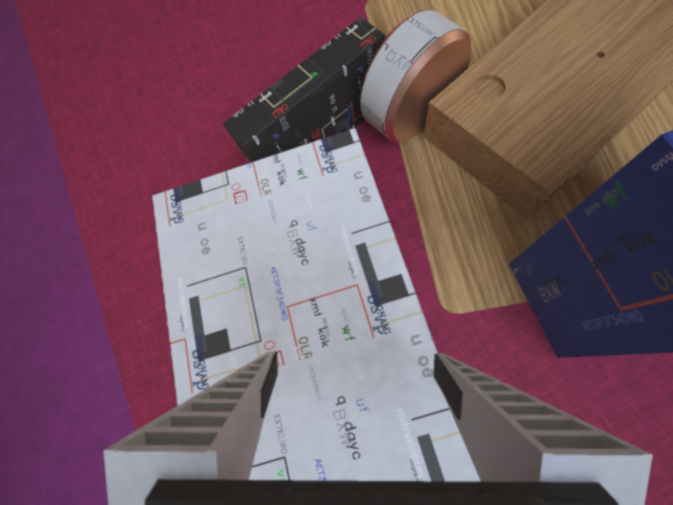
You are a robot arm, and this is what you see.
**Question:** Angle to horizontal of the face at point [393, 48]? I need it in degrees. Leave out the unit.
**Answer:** 23

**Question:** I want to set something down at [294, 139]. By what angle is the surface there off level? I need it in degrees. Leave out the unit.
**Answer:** 90

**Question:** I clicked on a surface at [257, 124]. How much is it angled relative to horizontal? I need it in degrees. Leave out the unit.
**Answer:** 0

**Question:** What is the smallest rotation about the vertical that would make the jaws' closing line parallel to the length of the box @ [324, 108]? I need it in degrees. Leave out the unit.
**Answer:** 41

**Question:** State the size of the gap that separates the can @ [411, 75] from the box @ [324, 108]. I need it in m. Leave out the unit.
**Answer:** 0.01

